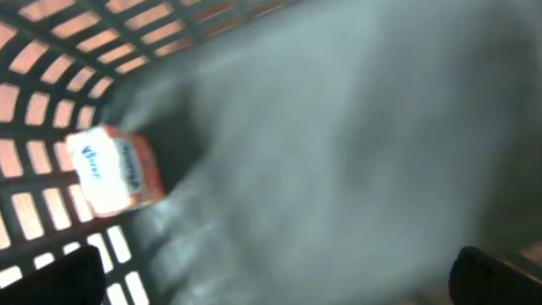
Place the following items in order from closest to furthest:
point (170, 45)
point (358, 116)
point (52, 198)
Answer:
1. point (52, 198)
2. point (170, 45)
3. point (358, 116)

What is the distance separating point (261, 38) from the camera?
28.5 cm

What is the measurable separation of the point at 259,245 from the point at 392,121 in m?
0.137

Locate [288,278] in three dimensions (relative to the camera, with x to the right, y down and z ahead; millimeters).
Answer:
(13, 94, 285)

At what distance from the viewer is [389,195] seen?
28.1 centimetres

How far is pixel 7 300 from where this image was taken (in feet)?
0.222

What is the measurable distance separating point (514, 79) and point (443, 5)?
0.077 meters

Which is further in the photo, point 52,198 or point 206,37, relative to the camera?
point 206,37

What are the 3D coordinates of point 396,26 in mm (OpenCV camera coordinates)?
(96, -97, 283)

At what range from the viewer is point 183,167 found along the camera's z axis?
0.952 feet

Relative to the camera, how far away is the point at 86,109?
268mm

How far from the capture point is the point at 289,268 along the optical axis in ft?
0.936

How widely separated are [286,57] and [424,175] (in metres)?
0.137

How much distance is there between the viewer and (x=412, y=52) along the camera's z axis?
0.926ft

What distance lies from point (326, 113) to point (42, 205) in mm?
194

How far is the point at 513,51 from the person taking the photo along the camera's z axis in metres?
0.278

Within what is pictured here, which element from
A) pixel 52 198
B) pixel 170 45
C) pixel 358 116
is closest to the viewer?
pixel 52 198

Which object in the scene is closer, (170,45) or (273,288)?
(170,45)

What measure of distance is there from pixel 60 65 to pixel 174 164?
10.4 centimetres

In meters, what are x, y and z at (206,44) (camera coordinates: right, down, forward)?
(-0.049, -0.081, 0.281)

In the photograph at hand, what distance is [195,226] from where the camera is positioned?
11.40 inches

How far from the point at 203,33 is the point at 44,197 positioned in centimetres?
14.6
